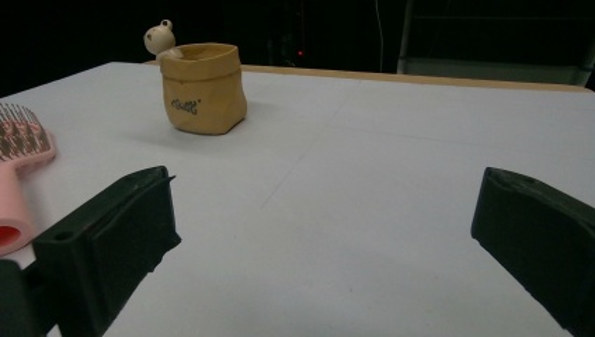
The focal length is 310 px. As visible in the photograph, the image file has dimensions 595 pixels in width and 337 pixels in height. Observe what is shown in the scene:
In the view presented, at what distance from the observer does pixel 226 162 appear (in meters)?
0.268

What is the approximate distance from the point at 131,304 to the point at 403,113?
0.294 m

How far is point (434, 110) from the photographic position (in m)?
0.328

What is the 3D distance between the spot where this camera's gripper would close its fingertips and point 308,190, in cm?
11.6

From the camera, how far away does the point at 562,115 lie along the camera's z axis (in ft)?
0.969

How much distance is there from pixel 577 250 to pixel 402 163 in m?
0.191

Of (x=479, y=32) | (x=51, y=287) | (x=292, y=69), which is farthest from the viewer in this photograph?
(x=479, y=32)

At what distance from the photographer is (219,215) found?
0.690 feet

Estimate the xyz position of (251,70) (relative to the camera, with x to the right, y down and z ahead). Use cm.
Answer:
(-7.5, -16.6, 51.2)

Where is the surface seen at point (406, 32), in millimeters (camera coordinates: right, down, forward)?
(537, -667, 1481)

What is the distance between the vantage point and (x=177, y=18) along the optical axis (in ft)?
4.593

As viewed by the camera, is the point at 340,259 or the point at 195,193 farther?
the point at 195,193

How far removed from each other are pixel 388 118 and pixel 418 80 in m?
0.182

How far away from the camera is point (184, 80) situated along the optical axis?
11.01 inches

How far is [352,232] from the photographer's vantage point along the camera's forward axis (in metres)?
0.190

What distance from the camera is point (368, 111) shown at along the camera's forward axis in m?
0.337

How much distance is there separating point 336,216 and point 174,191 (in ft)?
0.417

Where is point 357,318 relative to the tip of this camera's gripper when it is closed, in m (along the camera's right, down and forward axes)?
(0.020, 0.062, 0.032)

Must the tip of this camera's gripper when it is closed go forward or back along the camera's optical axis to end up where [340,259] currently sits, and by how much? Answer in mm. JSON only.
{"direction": "forward", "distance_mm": 61}

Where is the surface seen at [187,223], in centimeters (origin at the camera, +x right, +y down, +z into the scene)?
(-7.4, 3.7, 20.6)

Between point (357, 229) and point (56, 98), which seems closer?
point (357, 229)

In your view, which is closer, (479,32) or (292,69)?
(292,69)

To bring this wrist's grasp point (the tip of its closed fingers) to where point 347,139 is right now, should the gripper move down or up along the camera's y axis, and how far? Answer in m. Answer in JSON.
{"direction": "up", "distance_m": 0.036}

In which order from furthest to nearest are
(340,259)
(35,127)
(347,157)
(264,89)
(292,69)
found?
(292,69)
(264,89)
(35,127)
(347,157)
(340,259)

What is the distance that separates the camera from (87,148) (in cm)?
30.8

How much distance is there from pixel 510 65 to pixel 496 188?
167.4cm

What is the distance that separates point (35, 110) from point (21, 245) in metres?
0.299
